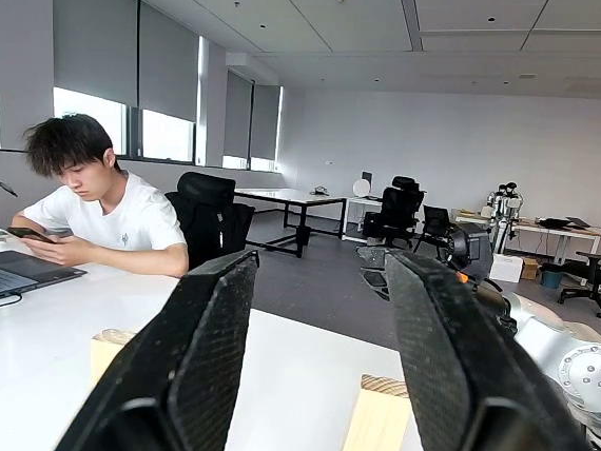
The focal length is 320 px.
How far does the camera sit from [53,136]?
0.910m

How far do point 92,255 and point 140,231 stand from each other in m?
0.161

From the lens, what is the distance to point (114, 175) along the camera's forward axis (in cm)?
104.4

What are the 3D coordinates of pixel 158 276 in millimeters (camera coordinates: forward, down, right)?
(923, 147, -404)

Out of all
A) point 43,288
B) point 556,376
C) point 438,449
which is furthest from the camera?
point 43,288

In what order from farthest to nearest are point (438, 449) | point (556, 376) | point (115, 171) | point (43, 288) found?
point (115, 171), point (43, 288), point (556, 376), point (438, 449)

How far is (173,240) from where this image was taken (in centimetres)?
98.2

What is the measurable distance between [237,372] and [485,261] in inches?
11.65

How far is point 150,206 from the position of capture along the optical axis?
3.405ft

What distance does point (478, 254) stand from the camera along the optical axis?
298 mm

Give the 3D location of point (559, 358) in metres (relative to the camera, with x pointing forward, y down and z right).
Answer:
(0.263, 0.115, 0.222)

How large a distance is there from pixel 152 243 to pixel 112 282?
18.2 cm

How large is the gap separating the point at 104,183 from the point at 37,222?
14.25 inches

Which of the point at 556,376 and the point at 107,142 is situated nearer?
the point at 556,376

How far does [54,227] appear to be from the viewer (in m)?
1.146

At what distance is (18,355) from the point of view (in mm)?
546

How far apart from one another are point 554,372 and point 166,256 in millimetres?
901

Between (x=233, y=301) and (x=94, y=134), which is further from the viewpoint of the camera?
(x=94, y=134)

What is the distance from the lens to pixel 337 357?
0.625m

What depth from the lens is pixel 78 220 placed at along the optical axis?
1096 millimetres

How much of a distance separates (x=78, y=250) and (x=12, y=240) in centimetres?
35.1

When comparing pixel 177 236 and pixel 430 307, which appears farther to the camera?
pixel 177 236

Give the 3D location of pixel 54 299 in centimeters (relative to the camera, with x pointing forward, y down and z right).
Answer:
(74.5, 17.1, -56.2)
